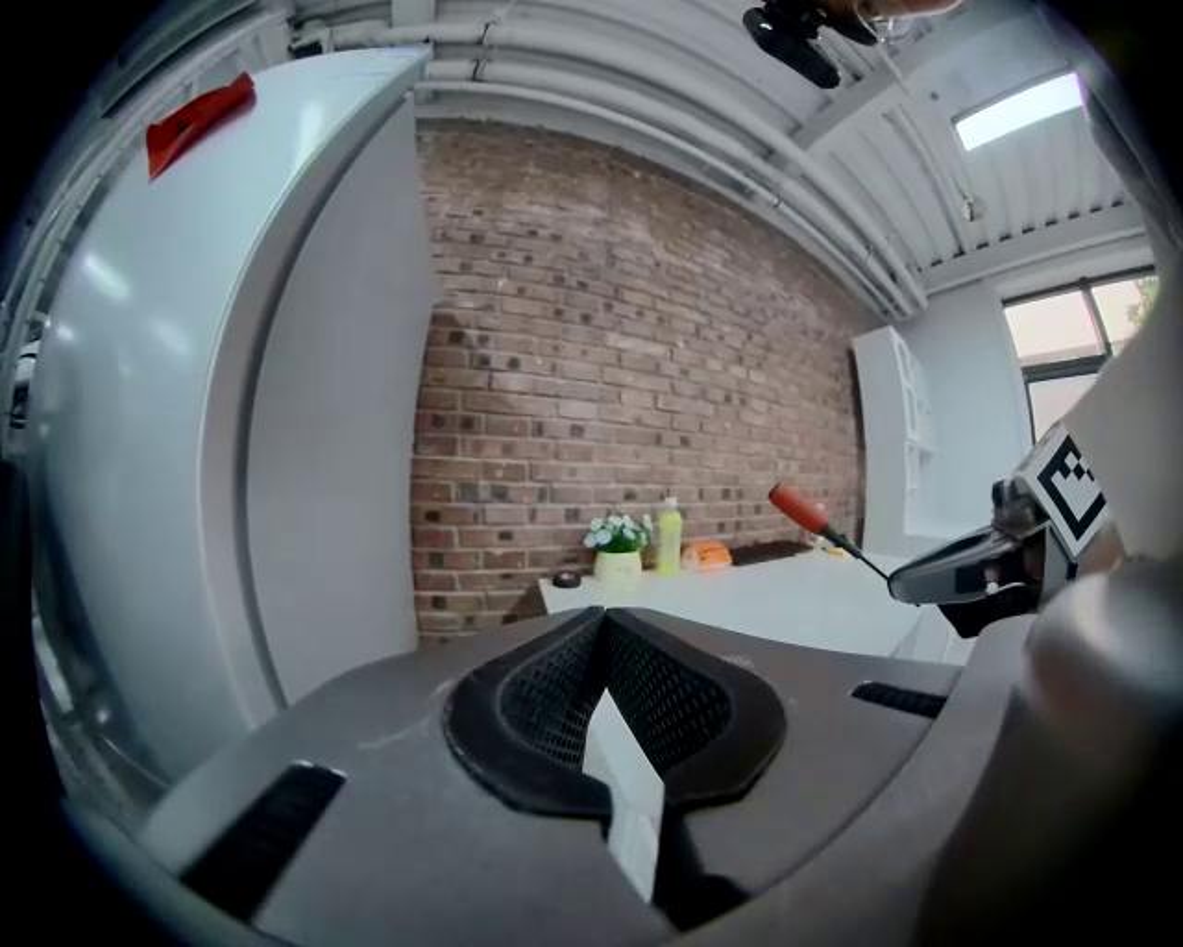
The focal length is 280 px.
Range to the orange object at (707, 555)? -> Roughly 79.3cm
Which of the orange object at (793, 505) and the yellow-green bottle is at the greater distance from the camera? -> The yellow-green bottle
